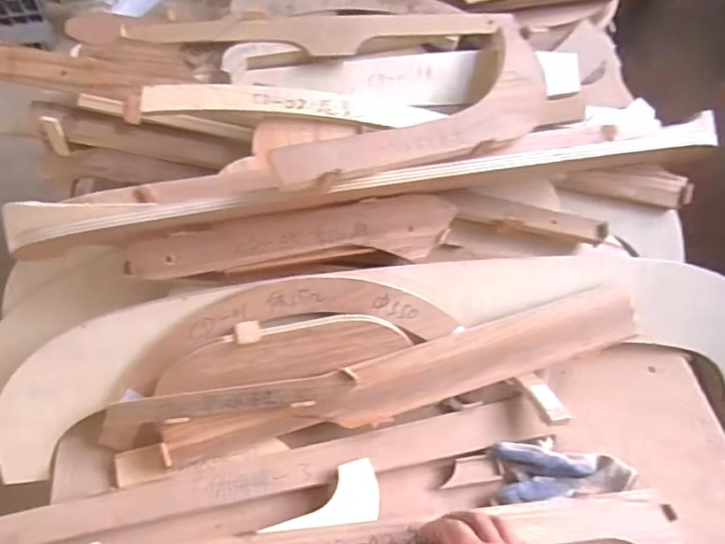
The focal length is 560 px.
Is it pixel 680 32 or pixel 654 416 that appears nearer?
pixel 654 416

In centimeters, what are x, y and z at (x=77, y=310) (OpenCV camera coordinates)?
(-35.3, 4.8, 65.9)

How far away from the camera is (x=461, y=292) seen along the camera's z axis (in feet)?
2.294

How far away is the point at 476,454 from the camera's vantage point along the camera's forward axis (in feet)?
2.155

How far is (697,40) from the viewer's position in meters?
2.179

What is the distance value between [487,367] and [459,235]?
0.172 meters

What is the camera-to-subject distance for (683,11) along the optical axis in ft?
7.275

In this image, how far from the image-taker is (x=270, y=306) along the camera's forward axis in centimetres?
62.9

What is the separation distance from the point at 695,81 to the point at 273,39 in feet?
6.408

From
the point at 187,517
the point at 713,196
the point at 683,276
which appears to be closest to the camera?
the point at 187,517

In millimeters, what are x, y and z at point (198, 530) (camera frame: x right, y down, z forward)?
(-186, 293, 598)

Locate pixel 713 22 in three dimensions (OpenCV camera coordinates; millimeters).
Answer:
(1161, -825, 2109)

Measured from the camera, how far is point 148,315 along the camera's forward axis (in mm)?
610

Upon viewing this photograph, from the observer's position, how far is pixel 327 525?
0.563m

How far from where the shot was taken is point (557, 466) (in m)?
0.644

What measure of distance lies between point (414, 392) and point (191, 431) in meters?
0.258

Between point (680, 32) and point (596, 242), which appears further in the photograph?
point (680, 32)

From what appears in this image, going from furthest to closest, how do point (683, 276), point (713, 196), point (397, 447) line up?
point (713, 196), point (683, 276), point (397, 447)

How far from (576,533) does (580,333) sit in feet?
0.757

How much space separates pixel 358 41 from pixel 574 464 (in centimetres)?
59.7

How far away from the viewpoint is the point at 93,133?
698mm

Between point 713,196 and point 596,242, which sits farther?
point 713,196

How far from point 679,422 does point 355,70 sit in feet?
2.001
